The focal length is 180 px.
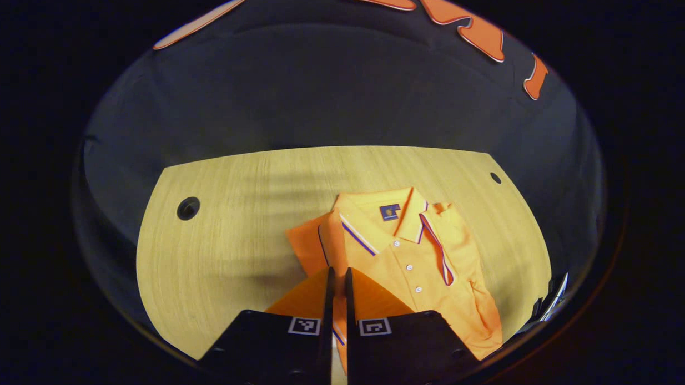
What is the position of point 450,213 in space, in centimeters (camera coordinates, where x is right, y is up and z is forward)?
(22.4, -4.7, 31.8)

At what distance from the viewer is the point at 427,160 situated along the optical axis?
0.444 metres

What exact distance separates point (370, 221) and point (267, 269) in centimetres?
18.5

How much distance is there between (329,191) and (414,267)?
0.213 m

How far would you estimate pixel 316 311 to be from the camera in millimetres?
77

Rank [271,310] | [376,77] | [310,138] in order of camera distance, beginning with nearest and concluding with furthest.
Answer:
1. [271,310]
2. [376,77]
3. [310,138]

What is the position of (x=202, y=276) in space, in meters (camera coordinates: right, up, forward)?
(-0.219, -0.148, 0.182)

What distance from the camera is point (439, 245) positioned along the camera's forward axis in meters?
0.266

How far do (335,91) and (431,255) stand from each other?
37.1 centimetres

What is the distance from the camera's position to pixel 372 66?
23.5 centimetres

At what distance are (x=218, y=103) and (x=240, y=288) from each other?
35.4 centimetres

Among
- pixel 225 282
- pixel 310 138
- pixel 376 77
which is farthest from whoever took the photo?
pixel 310 138

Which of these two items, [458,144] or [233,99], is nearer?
[233,99]

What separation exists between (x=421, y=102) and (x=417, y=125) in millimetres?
76

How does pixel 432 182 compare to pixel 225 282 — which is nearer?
pixel 225 282

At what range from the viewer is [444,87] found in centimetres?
27.8

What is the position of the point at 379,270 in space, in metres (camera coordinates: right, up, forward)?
(0.056, -0.131, 0.237)

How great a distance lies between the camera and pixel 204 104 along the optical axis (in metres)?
0.213

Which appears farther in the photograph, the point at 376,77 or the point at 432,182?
the point at 432,182

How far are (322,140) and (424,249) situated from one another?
13.16 inches

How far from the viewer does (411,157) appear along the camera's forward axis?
1.440 feet

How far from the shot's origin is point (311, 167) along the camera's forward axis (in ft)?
1.187

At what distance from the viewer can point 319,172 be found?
1.170 ft
